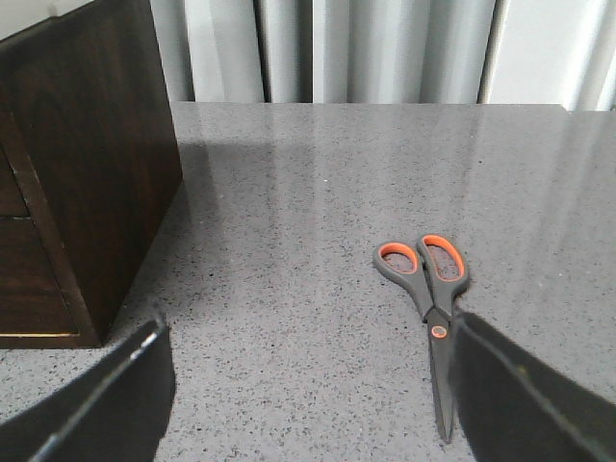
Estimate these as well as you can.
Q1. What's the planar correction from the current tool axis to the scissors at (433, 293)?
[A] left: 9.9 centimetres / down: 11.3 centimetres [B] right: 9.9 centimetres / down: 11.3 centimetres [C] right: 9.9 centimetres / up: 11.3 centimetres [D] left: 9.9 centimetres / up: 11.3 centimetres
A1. B

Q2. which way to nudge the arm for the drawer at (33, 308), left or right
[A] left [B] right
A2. A

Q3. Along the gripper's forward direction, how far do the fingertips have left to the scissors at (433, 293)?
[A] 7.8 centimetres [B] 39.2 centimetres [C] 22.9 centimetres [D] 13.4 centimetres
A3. C

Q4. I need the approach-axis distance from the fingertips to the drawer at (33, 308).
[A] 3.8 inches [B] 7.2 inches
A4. B

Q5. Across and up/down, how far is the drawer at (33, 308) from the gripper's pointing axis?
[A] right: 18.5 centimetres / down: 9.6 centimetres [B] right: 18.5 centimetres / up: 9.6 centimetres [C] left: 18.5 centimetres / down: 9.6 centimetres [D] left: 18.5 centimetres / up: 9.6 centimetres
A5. C

